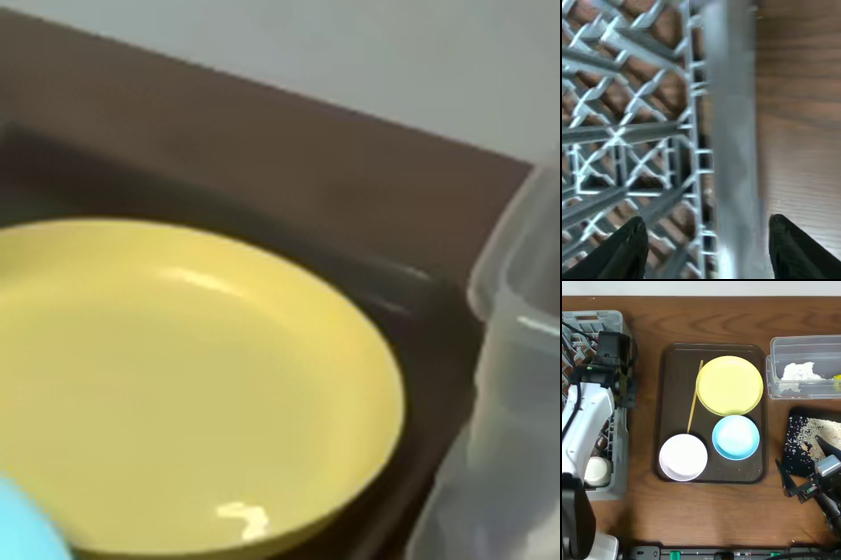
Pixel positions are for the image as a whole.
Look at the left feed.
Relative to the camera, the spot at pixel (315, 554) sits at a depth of thirty-five centimetres.
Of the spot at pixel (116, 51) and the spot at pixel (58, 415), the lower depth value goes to the spot at pixel (58, 415).
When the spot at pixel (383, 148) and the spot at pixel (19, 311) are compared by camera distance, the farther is the spot at pixel (383, 148).
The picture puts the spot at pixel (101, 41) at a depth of seventy centimetres.
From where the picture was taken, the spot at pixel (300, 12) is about sixty-four centimetres away.
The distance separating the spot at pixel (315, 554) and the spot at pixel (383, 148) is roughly thirty-one centimetres.
